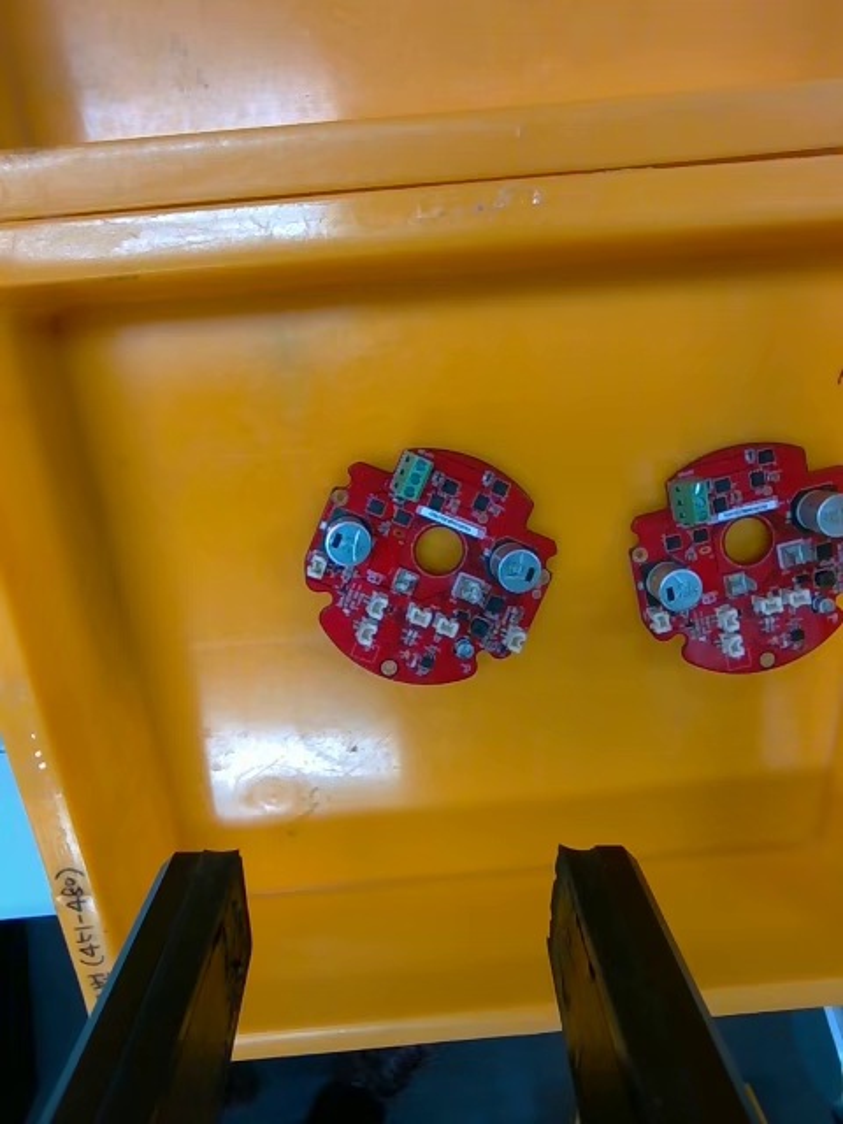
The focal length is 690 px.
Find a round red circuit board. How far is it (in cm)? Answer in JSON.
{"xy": [364, 545], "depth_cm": 25.4}
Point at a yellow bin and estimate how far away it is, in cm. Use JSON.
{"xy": [201, 369], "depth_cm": 24.6}
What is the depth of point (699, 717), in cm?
30.1
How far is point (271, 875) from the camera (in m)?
0.325
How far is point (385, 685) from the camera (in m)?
0.291
